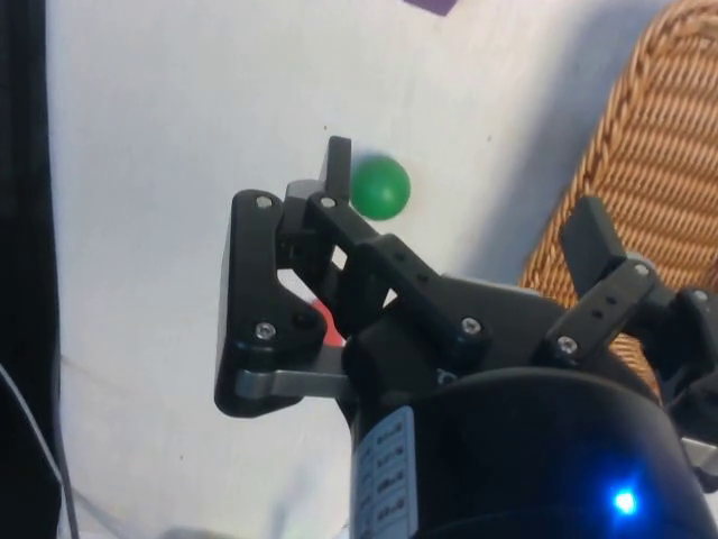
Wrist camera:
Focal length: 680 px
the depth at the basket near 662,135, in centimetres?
45.7 centimetres.
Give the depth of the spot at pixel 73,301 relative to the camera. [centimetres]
57.3 centimetres.
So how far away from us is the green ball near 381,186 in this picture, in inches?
18.0 inches.
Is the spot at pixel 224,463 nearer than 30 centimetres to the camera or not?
No.
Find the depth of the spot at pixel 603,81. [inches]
17.5 inches.
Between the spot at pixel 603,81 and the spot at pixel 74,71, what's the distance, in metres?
0.342 metres.
